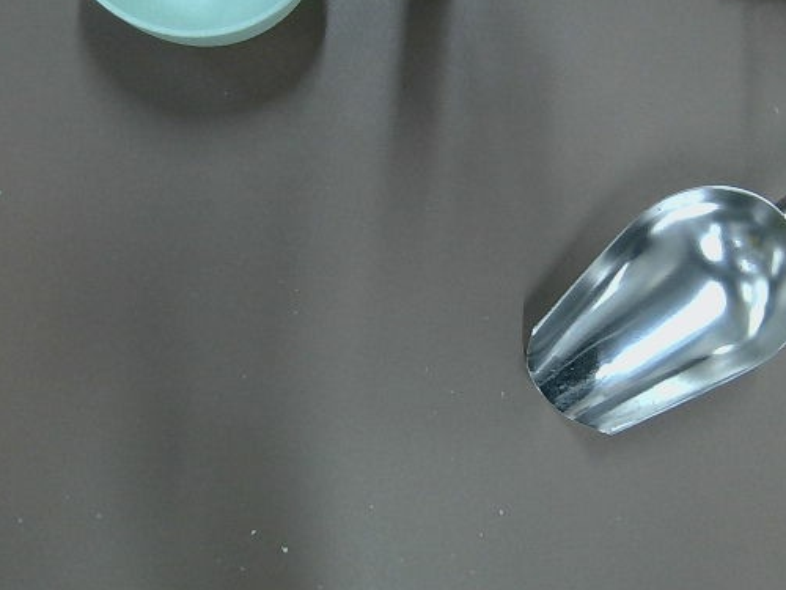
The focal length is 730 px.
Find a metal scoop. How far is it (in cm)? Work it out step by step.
Pixel: (697, 293)
Edge pixels: (682, 192), (764, 360)
Size in the image = √((764 - 682)² + (360 - 192)²) = 187 px
True size ≈ 9.5 cm
Distance = focal length · true size / size in the image = 730 · 9.5 / 187 = 37.1 cm
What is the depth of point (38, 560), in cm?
38.1
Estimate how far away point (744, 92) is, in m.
0.411
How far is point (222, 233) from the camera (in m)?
0.394
